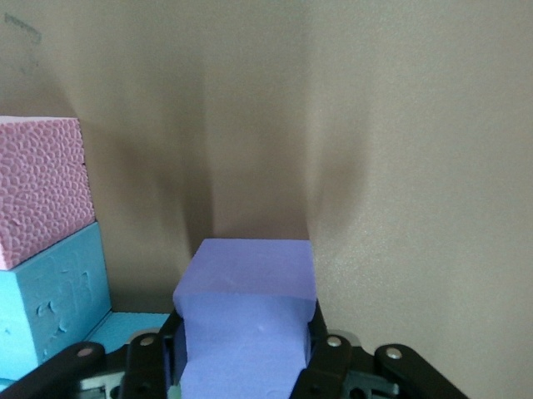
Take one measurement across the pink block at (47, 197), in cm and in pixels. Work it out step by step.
Actual size ≈ 6.2 cm
Endpoints: (47, 118), (47, 247)
Size in pixels = 247 − 118 = 129 px
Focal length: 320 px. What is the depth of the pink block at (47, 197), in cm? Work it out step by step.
Depth = focal length × actual size ÷ size in pixels = 320 × 6.2 ÷ 129 = 15.4 cm
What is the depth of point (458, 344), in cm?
18.9
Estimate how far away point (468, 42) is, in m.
0.143
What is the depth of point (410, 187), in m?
0.165
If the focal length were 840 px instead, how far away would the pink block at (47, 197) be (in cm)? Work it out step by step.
Depth = focal length × actual size ÷ size in pixels = 840 × 6.2 ÷ 129 = 40.4 cm
